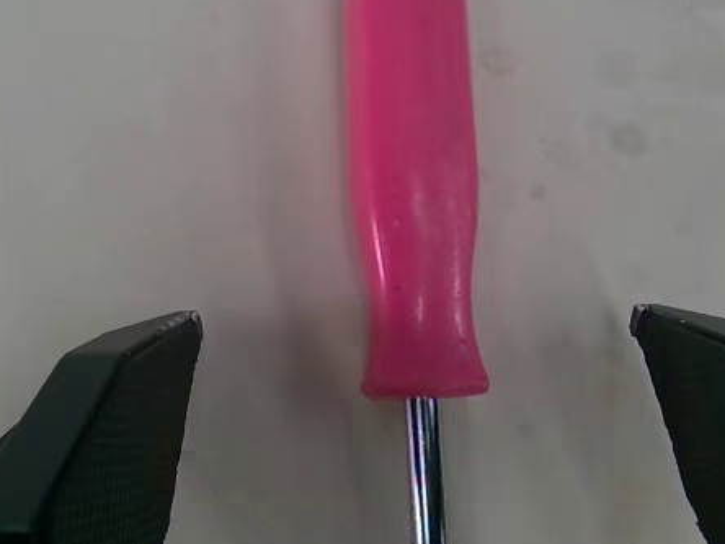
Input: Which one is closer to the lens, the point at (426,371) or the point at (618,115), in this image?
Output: The point at (426,371) is nearer the lens.
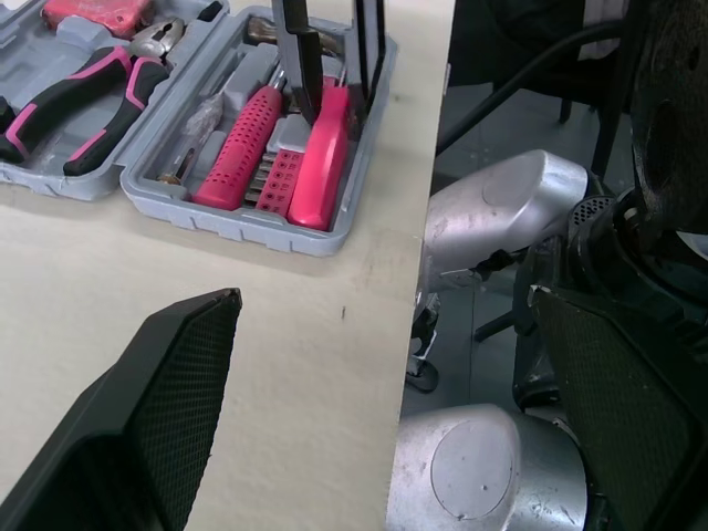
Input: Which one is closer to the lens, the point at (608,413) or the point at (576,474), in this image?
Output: The point at (608,413) is nearer the lens.
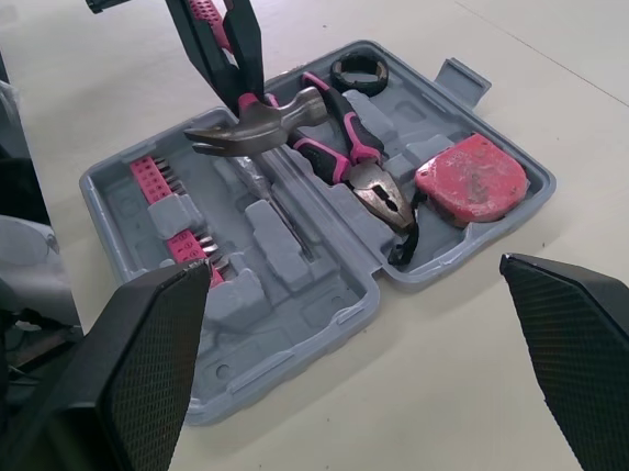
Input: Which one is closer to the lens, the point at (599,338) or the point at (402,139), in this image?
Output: The point at (599,338) is nearer the lens.
